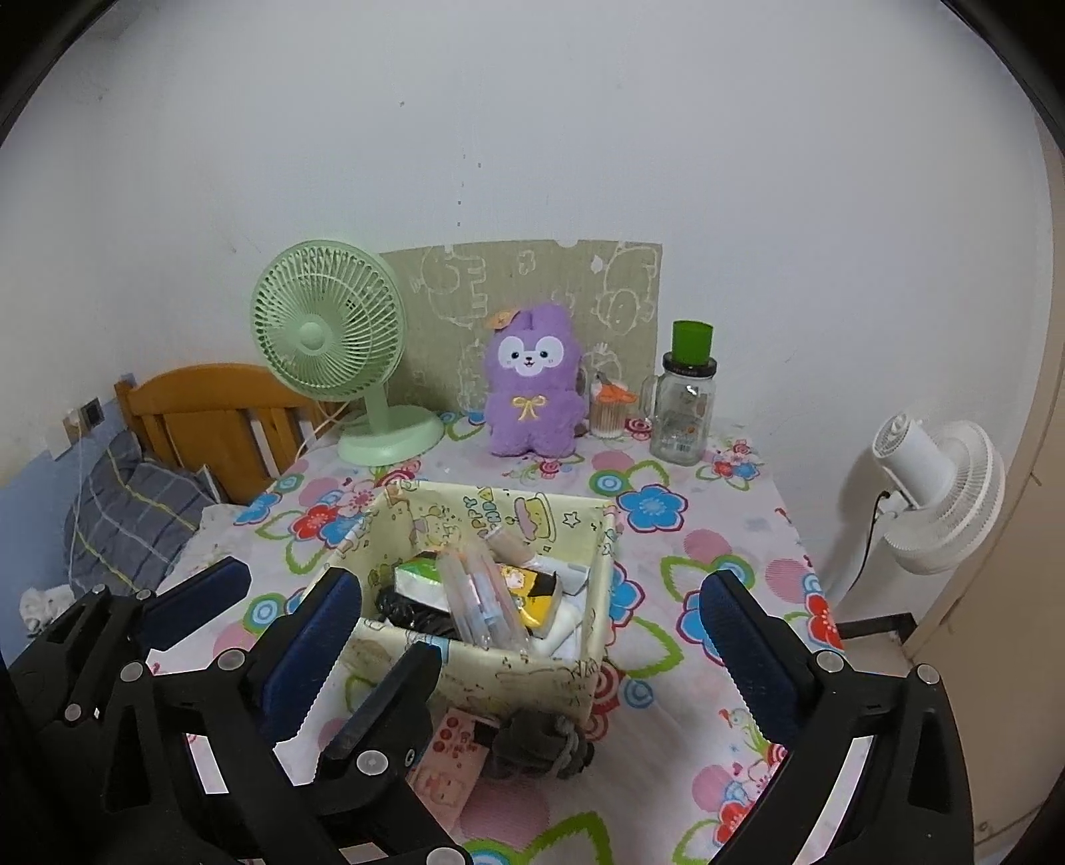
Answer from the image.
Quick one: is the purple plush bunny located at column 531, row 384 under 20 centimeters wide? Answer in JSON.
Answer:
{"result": true}
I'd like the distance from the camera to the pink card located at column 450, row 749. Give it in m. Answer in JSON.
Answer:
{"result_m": 0.219}
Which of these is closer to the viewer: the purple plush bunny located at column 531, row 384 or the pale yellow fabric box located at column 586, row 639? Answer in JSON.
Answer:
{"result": "pale yellow fabric box"}
